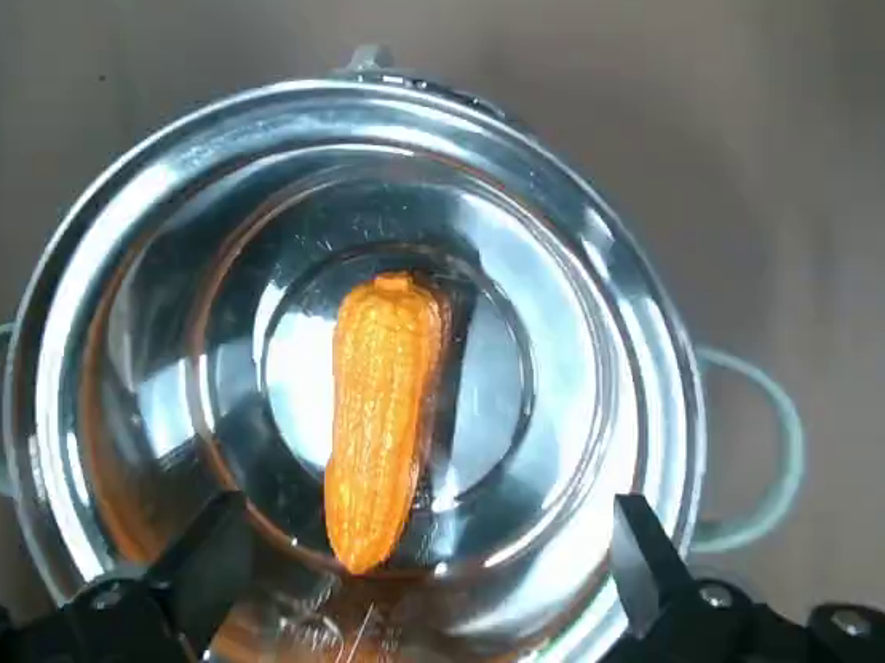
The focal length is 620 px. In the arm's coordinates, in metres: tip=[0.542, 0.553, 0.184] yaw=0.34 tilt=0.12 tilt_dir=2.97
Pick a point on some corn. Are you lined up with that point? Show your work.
Corn: at (393, 323)
Where the gripper would land: (480, 381)
Error right in the picture ≈ -0.031 m
Error up in the picture ≈ 0.033 m
Picture right, in the arm's axes = (cos(yaw), sin(yaw)) = (cos(0.34), sin(0.34)) = (0.943, 0.333)
Picture up, in the arm's axes = (-sin(yaw), cos(yaw)) = (-0.333, 0.943)
Move = error right × picture right + error up × picture up = -0.031 × (0.943, 0.333) + 0.033 × (-0.333, 0.943) = (-0.040, 0.021) m
Goal = tip + move = (0.542, 0.553) + (-0.040, 0.021) = (0.502, 0.574) m
Length of the move = √((-0.040)² + 0.021²) = 0.045 m
Lined up (within 0.02 m)? 0.045 ≥ 0.02, so no
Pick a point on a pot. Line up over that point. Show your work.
Pot: at (166, 347)
Where the gripper would land: (480, 381)
Error right in the picture ≈ -0.138 m
Error up in the picture ≈ 0.019 m
Picture right, in the arm's axes = (cos(yaw), sin(yaw)) = (cos(0.34), sin(0.34)) = (0.943, 0.333)
Picture up, in the arm's axes = (-sin(yaw), cos(yaw)) = (-0.333, 0.943)
Move = error right × picture right + error up × picture up = -0.138 × (0.943, 0.333) + 0.019 × (-0.333, 0.943) = (-0.136, -0.028) m
Goal = tip + move = (0.542, 0.553) + (-0.136, -0.028) = (0.406, 0.525) m
Length of the move = √((-0.136)² + (-0.028)²) = 0.139 m
Lined up to begin with (within 0.02 m)? 0.139 ≥ 0.02, so no
